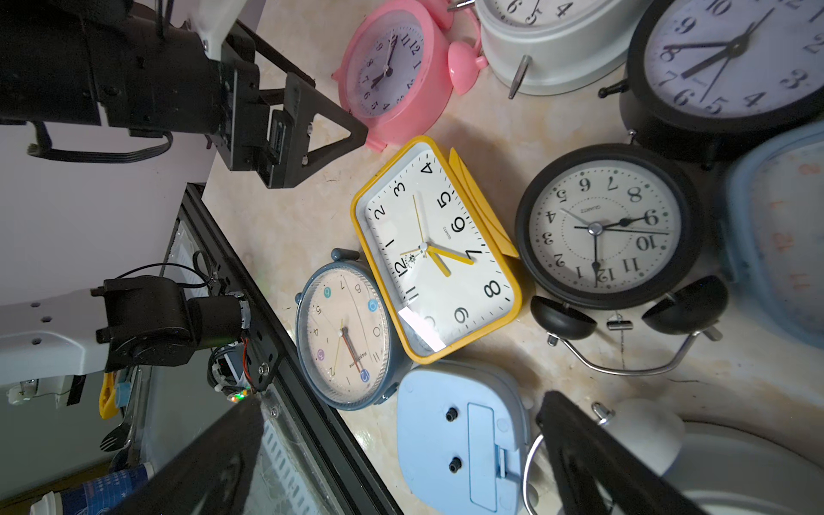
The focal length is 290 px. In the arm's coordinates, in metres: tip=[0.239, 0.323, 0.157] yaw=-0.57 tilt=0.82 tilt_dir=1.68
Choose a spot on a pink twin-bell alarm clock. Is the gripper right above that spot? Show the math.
Pink twin-bell alarm clock: pixel (401, 68)
Where the gripper would land: (513, 346)
Gap right in the picture ≈ -0.079 m
Gap up in the picture ≈ 0.226 m
Picture right, in the arm's axes = (cos(yaw), sin(yaw)) = (cos(-0.57), sin(-0.57)) = (0.842, -0.540)
Picture up, in the arm's axes = (-sin(yaw), cos(yaw)) = (0.540, 0.842)
Move = gap right × picture right + gap up × picture up = -0.079 × (0.842, -0.540) + 0.226 × (0.540, 0.842) = (0.056, 0.233) m
Goal = tip + move = (0.239, 0.323) + (0.056, 0.233) = (0.295, 0.556) m
Length of the move = √(0.056² + 0.233²) = 0.240 m
Lined up (within 0.02 m)? 0.240 ≥ 0.02, so no
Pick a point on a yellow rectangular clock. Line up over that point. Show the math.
Yellow rectangular clock: pixel (439, 249)
Where the gripper would land: (513, 346)
Gap right in the picture ≈ -0.043 m
Gap up in the picture ≈ 0.067 m
Picture right, in the arm's axes = (cos(yaw), sin(yaw)) = (cos(-0.57), sin(-0.57)) = (0.842, -0.540)
Picture up, in the arm's axes = (-sin(yaw), cos(yaw)) = (0.540, 0.842)
Move = gap right × picture right + gap up × picture up = -0.043 × (0.842, -0.540) + 0.067 × (0.540, 0.842) = (0.000, 0.080) m
Goal = tip + move = (0.239, 0.323) + (0.000, 0.080) = (0.239, 0.403) m
Length of the move = √(0.000² + 0.080²) = 0.080 m
Lined up before the move (within 0.02 m)? 0.080 ≥ 0.02, so no
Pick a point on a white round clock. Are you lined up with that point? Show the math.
White round clock: pixel (553, 43)
Where the gripper would land: (513, 346)
Gap right in the picture ≈ 0.045 m
Gap up in the picture ≈ 0.177 m
Picture right, in the arm's axes = (cos(yaw), sin(yaw)) = (cos(-0.57), sin(-0.57)) = (0.842, -0.540)
Picture up, in the arm's axes = (-sin(yaw), cos(yaw)) = (0.540, 0.842)
Move = gap right × picture right + gap up × picture up = 0.045 × (0.842, -0.540) + 0.177 × (0.540, 0.842) = (0.133, 0.125) m
Goal = tip + move = (0.239, 0.323) + (0.133, 0.125) = (0.372, 0.448) m
Length of the move = √(0.133² + 0.125²) = 0.183 m
Lined up (within 0.02 m)? 0.183 ≥ 0.02, so no
